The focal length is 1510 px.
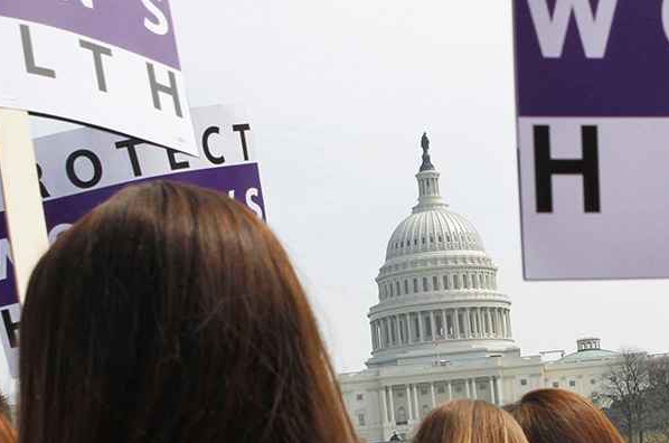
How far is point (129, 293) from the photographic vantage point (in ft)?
4.96

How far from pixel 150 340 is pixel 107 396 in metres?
0.07

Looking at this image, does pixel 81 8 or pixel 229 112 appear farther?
pixel 229 112

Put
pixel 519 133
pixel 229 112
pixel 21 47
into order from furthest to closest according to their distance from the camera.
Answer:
pixel 229 112
pixel 21 47
pixel 519 133

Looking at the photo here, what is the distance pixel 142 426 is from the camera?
58.1 inches

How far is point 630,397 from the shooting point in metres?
69.8

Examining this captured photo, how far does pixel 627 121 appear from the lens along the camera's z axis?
95.7 inches

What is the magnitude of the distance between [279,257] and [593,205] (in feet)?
3.08

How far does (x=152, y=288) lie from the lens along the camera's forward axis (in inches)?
59.6

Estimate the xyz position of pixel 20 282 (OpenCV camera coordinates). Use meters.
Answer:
(-0.60, 0.12, 2.92)

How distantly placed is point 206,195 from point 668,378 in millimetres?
71304

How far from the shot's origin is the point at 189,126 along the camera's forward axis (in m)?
4.31

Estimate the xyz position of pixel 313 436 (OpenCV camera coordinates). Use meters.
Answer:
(-0.02, 0.22, 1.54)

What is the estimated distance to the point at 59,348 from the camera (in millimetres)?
1521

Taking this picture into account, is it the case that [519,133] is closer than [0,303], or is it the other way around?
[519,133]

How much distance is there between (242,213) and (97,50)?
246 centimetres

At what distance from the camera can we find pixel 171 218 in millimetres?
1541

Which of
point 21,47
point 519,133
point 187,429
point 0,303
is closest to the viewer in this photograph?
point 187,429

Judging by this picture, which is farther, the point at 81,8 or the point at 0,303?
the point at 0,303

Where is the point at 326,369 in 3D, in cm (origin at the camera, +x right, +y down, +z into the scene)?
(-1, 16, 159)

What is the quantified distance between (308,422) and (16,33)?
7.84ft

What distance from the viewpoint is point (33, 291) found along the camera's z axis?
1584 millimetres

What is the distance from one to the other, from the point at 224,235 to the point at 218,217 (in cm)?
3
